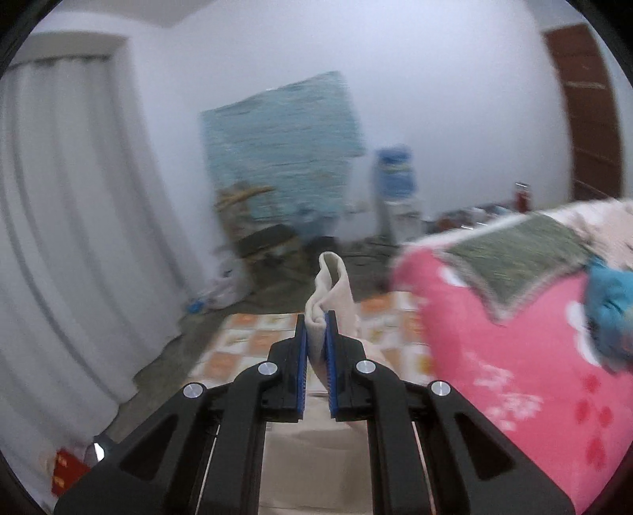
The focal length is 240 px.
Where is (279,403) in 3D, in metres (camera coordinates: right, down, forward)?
(-0.011, 0.045, 0.067)

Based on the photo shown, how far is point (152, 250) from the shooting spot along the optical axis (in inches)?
60.93

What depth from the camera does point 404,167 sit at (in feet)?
5.18

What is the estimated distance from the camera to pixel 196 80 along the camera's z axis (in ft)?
4.98

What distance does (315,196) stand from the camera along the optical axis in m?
1.97

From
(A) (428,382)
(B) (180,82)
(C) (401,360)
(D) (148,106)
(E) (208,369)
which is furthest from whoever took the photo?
(B) (180,82)

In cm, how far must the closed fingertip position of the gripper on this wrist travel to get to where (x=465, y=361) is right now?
37.2

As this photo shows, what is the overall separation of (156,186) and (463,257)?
74.03 inches

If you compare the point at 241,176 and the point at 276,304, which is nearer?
the point at 276,304

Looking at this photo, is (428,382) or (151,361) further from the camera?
(151,361)

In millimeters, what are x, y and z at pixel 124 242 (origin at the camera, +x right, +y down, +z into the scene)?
(-1293, -130, 1289)

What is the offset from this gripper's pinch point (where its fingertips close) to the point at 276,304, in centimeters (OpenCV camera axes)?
(-25.3, 24.9, 148.4)

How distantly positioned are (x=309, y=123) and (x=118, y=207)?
1556mm

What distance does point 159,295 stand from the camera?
154.5 centimetres

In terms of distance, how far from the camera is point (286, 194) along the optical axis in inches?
78.60

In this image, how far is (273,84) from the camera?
1544 millimetres

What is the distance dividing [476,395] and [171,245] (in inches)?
79.78

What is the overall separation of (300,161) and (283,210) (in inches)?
17.66

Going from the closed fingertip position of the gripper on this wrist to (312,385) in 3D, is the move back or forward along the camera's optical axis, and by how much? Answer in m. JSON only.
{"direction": "forward", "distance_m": 0.306}

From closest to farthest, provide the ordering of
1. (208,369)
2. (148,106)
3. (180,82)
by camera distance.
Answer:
(208,369) < (148,106) < (180,82)

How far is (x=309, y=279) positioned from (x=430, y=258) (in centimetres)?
121.4

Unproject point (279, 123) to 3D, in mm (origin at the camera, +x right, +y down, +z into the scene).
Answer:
(-273, -1101, 1706)

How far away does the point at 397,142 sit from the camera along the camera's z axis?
1634 millimetres

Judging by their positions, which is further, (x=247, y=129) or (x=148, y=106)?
(x=247, y=129)

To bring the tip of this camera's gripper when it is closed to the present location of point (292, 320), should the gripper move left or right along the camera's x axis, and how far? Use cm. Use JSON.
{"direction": "left", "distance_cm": 6.1}

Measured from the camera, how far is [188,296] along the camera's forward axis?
1907 millimetres

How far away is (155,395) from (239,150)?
192.7 centimetres
